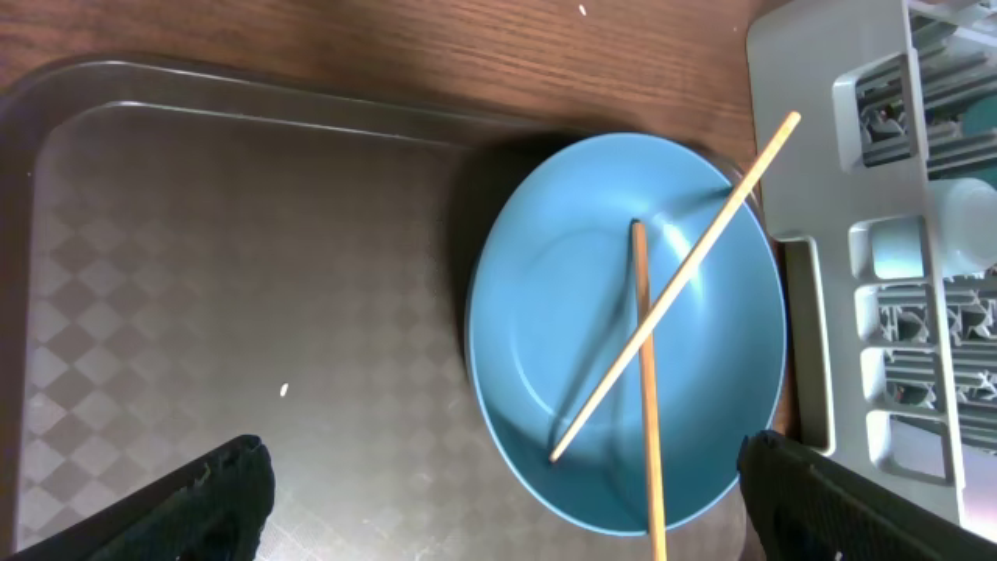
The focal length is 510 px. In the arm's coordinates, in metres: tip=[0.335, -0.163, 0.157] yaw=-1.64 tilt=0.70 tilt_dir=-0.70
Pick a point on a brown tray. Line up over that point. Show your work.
Brown tray: pixel (246, 218)
Where the gripper would land: (348, 379)
Error right in the picture ≈ -0.048 m
Error up in the picture ≈ 0.073 m
Picture right, in the arm's axes = (cos(yaw), sin(yaw)) = (cos(-1.64), sin(-1.64)) = (-0.069, -0.998)
Picture up, in the arm's axes = (-sin(yaw), cos(yaw)) = (0.998, -0.069)
Move = error right * picture right + error up * picture up = -0.048 * (-0.069, -0.998) + 0.073 * (0.998, -0.069) = (0.076, 0.043) m
Goal = tip + move = (0.335, -0.163) + (0.076, 0.043) = (0.411, -0.120) m
Length of the move = sqrt(0.076^2 + 0.043^2) = 0.087 m
Lined up already (within 0.02 m)? 0.087 >= 0.02, so no
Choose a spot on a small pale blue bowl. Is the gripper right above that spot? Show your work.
Small pale blue bowl: pixel (552, 310)
Where the gripper would land: (348, 379)
Error right in the picture ≈ 0.109 m
Error up in the picture ≈ 0.035 m
Picture right, in the arm's axes = (cos(yaw), sin(yaw)) = (cos(-1.64), sin(-1.64)) = (-0.069, -0.998)
Picture up, in the arm's axes = (-sin(yaw), cos(yaw)) = (0.998, -0.069)
Move = error right * picture right + error up * picture up = 0.109 * (-0.069, -0.998) + 0.035 * (0.998, -0.069) = (0.027, -0.111) m
Goal = tip + move = (0.335, -0.163) + (0.027, -0.111) = (0.362, -0.274) m
Length of the move = sqrt(0.027^2 + (-0.111)^2) = 0.114 m
Lined up (within 0.02 m)? 0.114 >= 0.02, so no
